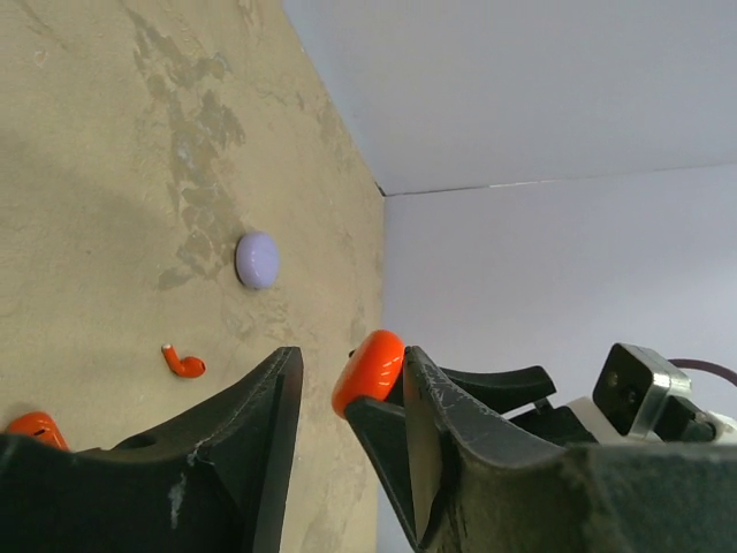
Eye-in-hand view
front-most of the spot at pixel (289, 105), the spot at pixel (173, 341): The spot at pixel (173, 341).
the spot at pixel (422, 59) ↔ the spot at pixel (289, 105) distance: 20.6 centimeters.
range to the spot at pixel (492, 195): 89.4 centimeters.
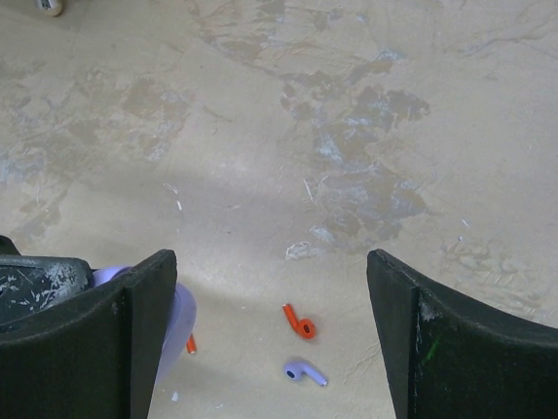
front-most of the spot at pixel (166, 285), the spot at pixel (173, 31): The spot at pixel (166, 285).
the spot at pixel (260, 69) ↔ the spot at pixel (121, 394) distance: 31.9 centimeters.
range to the spot at pixel (278, 116): 34.3 centimeters.
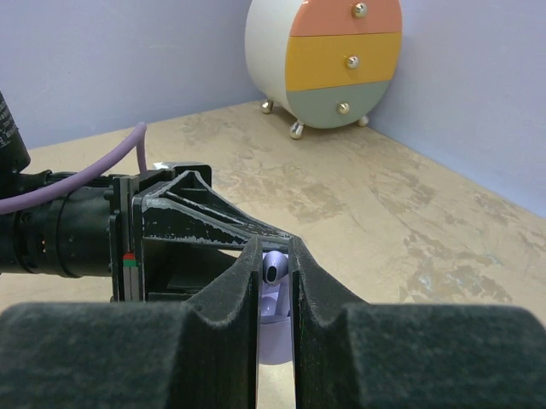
front-most of the spot at pixel (237, 34), the spot at pixel (14, 270): The spot at pixel (14, 270).
the spot at pixel (14, 270) ↔ the spot at pixel (237, 34) distance: 62.5 centimeters.
range to the spot at pixel (76, 109): 58.6 centimeters.
